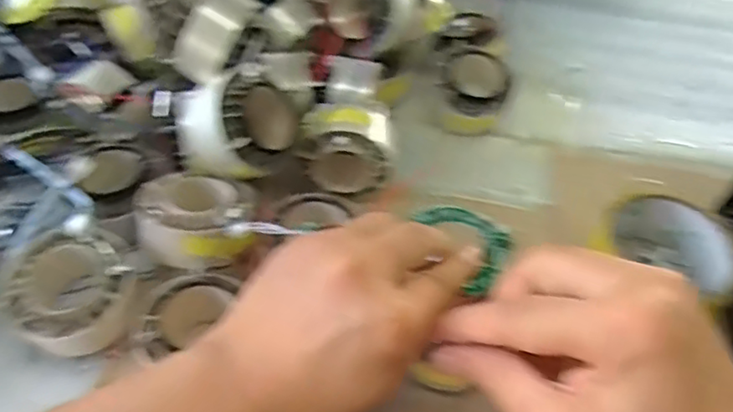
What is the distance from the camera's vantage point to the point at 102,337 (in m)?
0.333

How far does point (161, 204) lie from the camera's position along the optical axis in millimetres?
362

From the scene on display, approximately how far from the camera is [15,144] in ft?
1.247

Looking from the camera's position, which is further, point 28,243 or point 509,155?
point 509,155

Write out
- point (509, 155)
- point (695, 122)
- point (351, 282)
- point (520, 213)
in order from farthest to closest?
point (695, 122) → point (509, 155) → point (520, 213) → point (351, 282)

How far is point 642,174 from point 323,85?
0.249 metres

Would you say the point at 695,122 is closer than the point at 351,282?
No

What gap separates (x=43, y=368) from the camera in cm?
34.1

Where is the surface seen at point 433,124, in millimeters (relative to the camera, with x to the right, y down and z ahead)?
(52, -64, 485)

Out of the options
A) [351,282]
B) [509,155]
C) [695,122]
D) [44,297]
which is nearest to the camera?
[351,282]

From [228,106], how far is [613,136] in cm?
31.9

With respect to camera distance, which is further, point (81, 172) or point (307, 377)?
point (81, 172)

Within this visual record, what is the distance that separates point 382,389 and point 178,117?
22.1 cm

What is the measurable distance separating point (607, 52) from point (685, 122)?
10.6cm

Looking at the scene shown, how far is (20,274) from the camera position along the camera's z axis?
34.0cm

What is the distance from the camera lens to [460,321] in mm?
270

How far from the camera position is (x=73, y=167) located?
35.1 centimetres

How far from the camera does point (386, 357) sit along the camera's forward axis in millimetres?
262

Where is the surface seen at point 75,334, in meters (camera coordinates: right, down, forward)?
(-0.153, 0.068, 0.324)

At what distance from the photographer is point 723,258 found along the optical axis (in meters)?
0.374

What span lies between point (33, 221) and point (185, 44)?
0.142 metres

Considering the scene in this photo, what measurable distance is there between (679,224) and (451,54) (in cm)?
20.5

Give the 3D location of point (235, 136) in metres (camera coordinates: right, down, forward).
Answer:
(-0.077, -0.041, 0.363)
